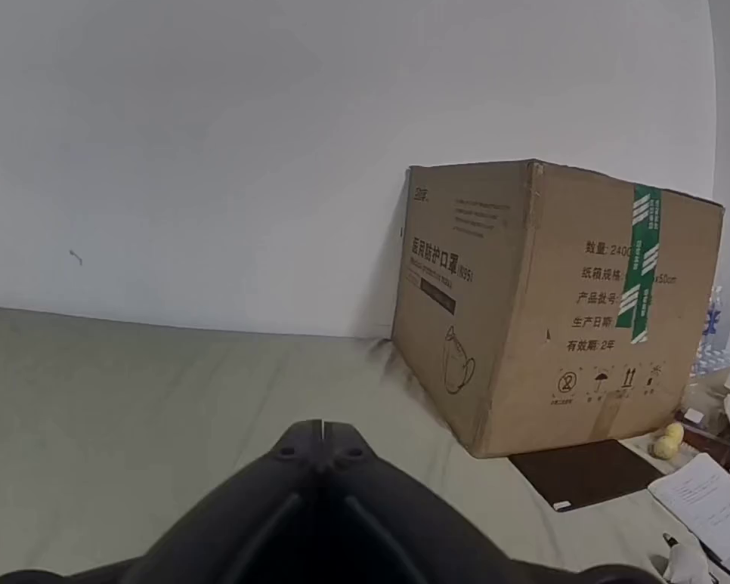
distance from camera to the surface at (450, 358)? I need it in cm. 85.3 centimeters
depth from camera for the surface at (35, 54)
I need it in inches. 33.1 inches
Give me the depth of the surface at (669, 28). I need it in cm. 126.2 centimeters
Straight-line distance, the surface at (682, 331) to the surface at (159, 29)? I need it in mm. 1455 millimeters
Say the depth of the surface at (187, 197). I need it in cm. 105.7 centimeters
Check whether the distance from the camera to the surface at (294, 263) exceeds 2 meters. no
